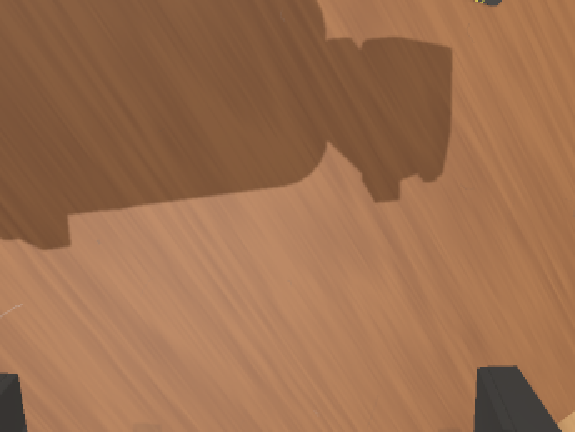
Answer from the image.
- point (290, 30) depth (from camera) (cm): 20.6
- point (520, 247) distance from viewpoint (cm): 24.1
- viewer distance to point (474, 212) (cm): 23.4
